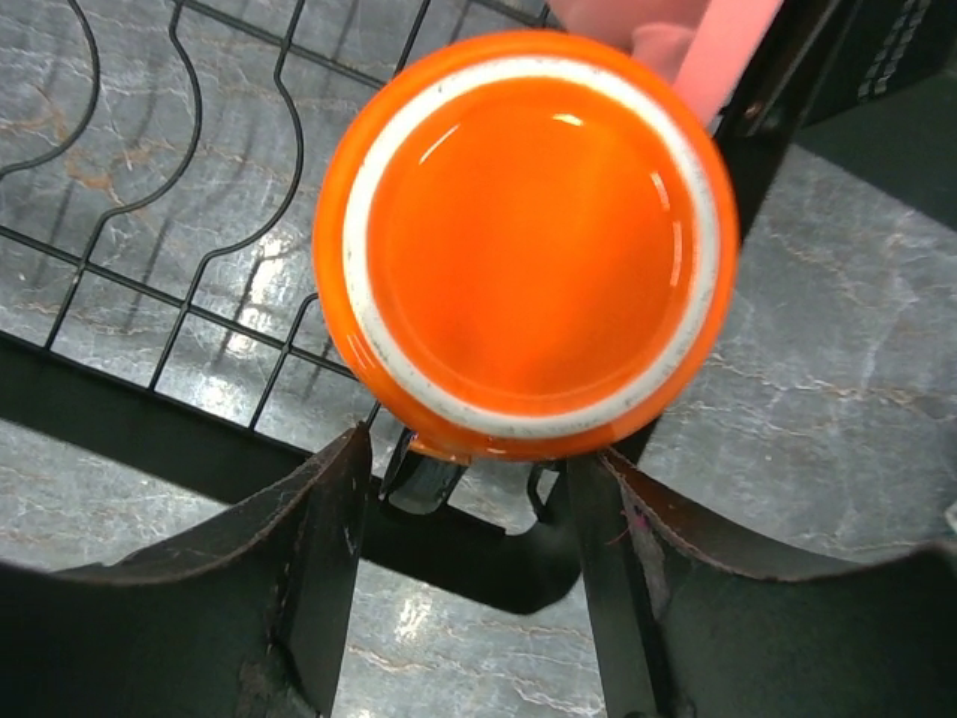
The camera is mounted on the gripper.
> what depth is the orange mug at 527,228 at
~11.1cm
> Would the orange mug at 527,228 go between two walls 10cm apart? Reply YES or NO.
YES
